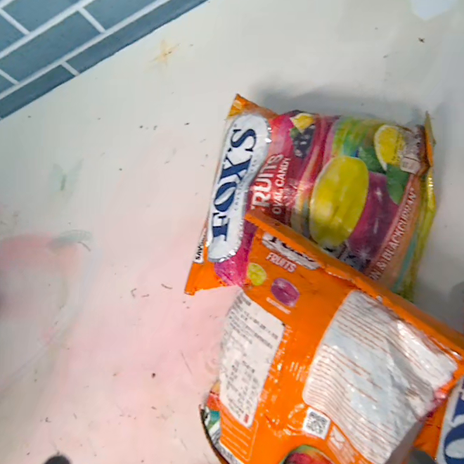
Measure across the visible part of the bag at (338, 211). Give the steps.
Actual size: about 13.4 cm
Edge pixels: (212, 195), (431, 223)
Size in pixels = sqrt((431 - 212)^2 + (223 - 195)^2) = 221 px
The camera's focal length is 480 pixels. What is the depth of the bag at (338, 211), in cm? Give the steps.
Distance = focal length * actual size / size in pixels = 480 * 13.4 / 221 = 29.1 cm
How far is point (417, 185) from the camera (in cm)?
27.4
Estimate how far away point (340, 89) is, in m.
0.350
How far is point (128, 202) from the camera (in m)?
0.410
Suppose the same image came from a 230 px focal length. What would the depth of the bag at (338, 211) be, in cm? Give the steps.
Distance = focal length * actual size / size in pixels = 230 * 13.4 / 221 = 13.9 cm
